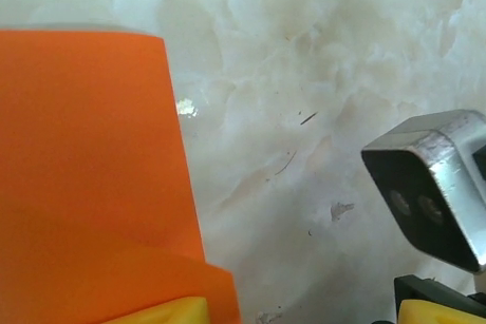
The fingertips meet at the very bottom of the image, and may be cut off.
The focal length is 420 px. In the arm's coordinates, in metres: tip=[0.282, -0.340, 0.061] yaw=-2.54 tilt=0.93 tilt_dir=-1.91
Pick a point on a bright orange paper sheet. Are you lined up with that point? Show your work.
Bright orange paper sheet: pixel (58, 203)
Going straight down, the gripper lands at: (193, 284)
Offset right in the image ≈ -0.039 m
Offset up in the image ≈ 0.026 m
Image right, in the arm's axes = (cos(yaw), sin(yaw)) = (cos(-2.54), sin(-2.54)) = (-0.824, -0.566)
Image up, in the arm's axes = (-sin(yaw), cos(yaw)) = (0.566, -0.824)
Move = offset right · image right + offset up · image up = -0.039 · (-0.824, -0.566) + 0.026 · (0.566, -0.824) = (0.047, 0.001) m
Target = tip + move = (0.282, -0.340) + (0.047, 0.001) = (0.329, -0.339) m
Length of the move = √(0.047² + 0.001²) = 0.047 m
Lined up (within 0.02 m)? 0.047 ≥ 0.02, so no
